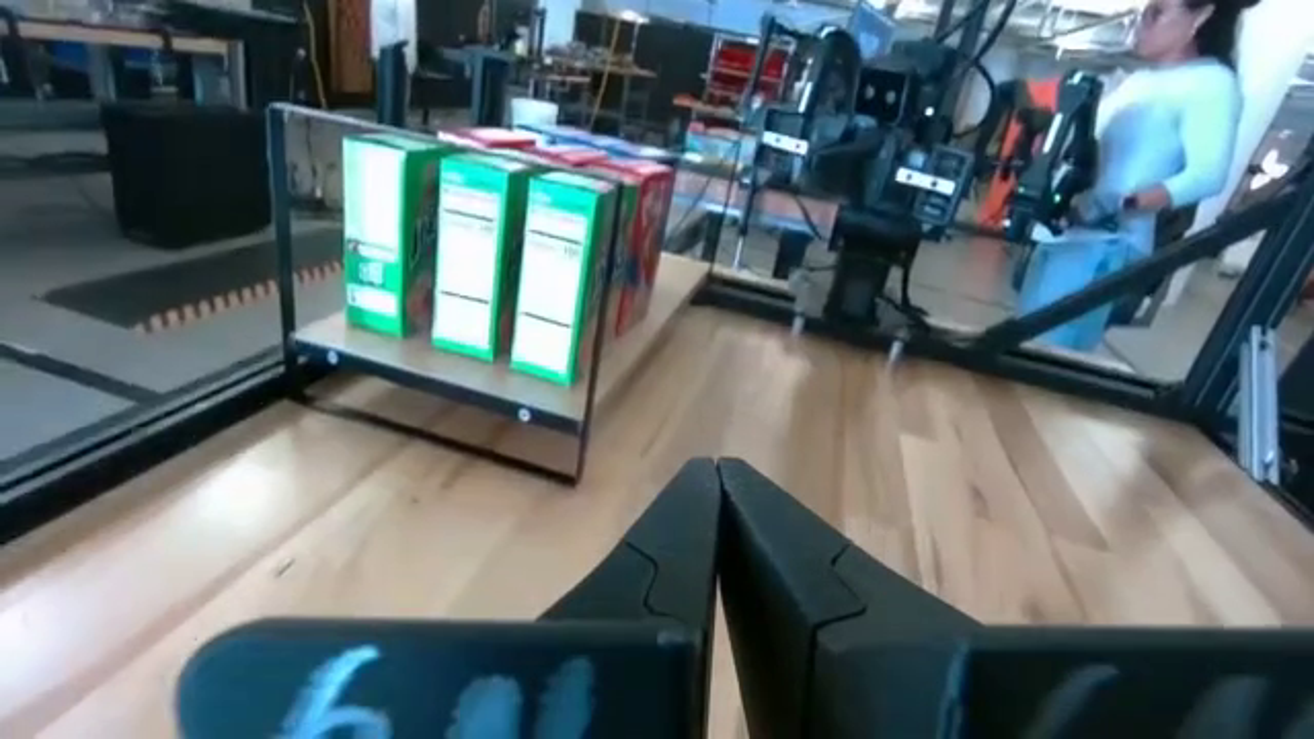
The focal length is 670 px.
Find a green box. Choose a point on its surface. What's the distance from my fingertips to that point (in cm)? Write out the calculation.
Where the fingertips would meet: at (723, 491), depth ≈ 11.0 cm
Green box: at (481, 181), depth ≈ 37.9 cm
Forward = object depth - fingertip depth = 37.9 - 11.0 = 26.9 cm
Right of the fingertips ≈ -11.3 cm
Down from the fingertips ≈ -12.9 cm
Straight-line distance = sqrt(forward^2 + right^2 + down^2) = sqrt(26.9^2 + (-11.3)^2 + (-12.9)^2) = 31.9 cm
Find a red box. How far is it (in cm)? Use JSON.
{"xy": [653, 175], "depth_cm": 47.2}
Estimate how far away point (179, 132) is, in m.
2.809
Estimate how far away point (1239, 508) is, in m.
0.523
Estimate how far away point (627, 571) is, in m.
0.067
